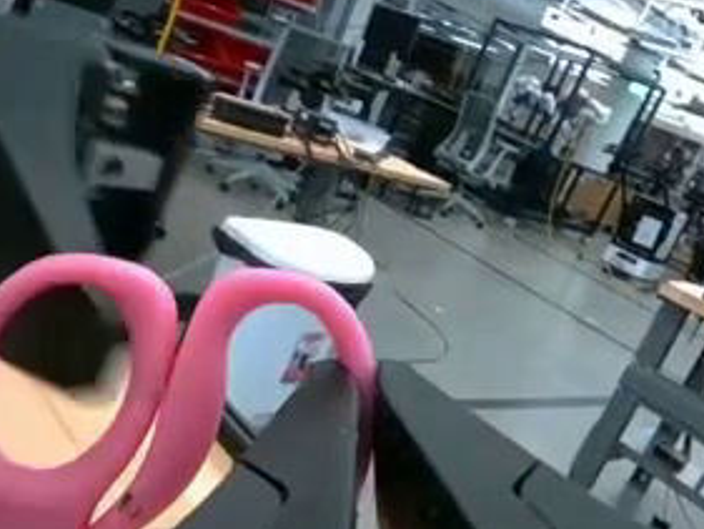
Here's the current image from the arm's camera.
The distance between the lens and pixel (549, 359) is 406.1 cm.
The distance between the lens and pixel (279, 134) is 265.9 cm.
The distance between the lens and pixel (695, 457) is 289.5 cm.
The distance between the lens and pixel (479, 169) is 582.2 cm.
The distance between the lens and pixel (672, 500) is 302.4 cm.
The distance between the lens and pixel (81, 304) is 11.3 cm.
